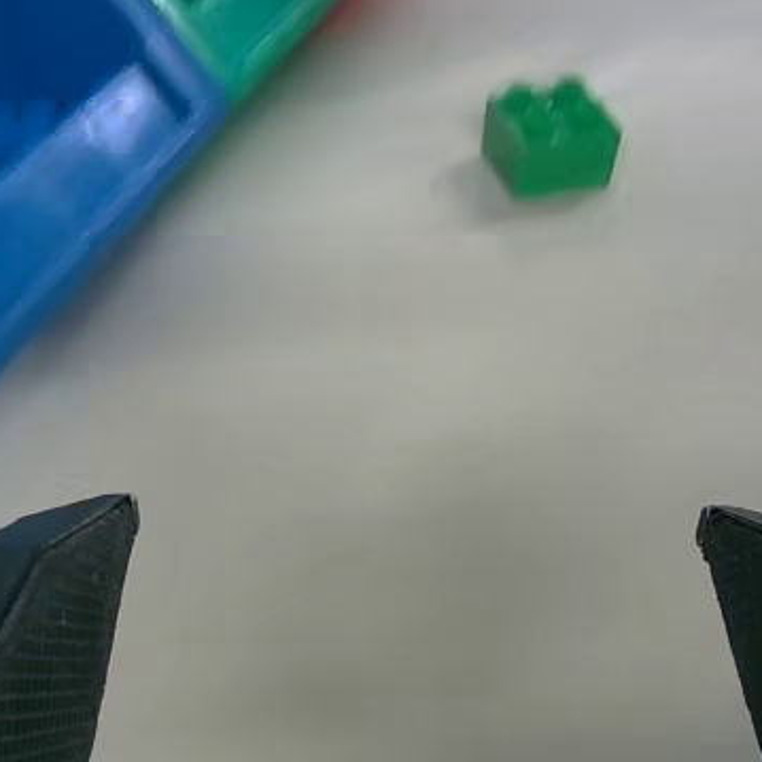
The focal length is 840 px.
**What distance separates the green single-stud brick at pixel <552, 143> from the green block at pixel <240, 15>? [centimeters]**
10.0 centimeters.

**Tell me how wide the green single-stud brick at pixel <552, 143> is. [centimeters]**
4.4 centimeters.

